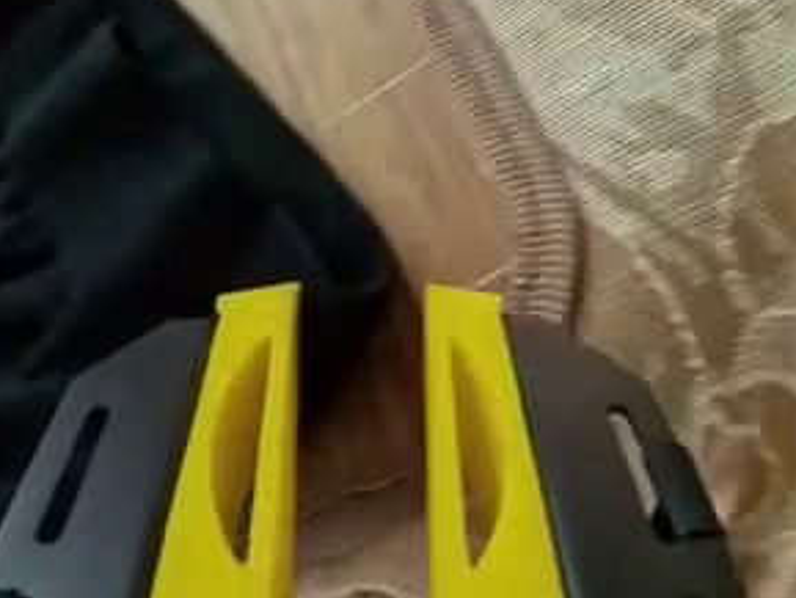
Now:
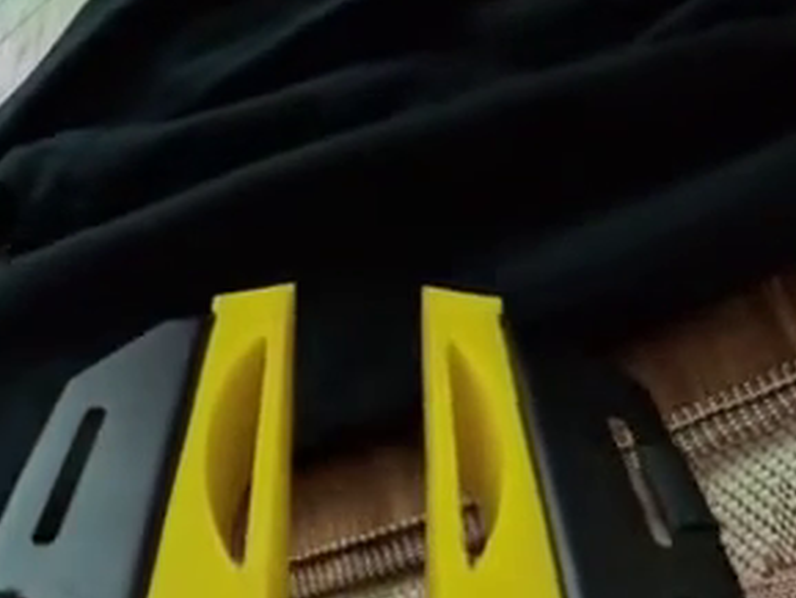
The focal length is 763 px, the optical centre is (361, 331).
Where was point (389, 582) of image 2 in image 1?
out of view
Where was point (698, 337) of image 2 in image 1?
hidden
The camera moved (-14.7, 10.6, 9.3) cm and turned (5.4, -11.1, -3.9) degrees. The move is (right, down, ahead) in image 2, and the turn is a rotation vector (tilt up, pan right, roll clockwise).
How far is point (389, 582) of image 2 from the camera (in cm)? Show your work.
Same point in image 1: out of view, so can't triangulate
Depth by eye ≈ 18.0 cm
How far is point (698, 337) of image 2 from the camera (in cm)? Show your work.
Same point in image 1: hidden, so can't triangulate
Depth by eye ≈ 15.9 cm
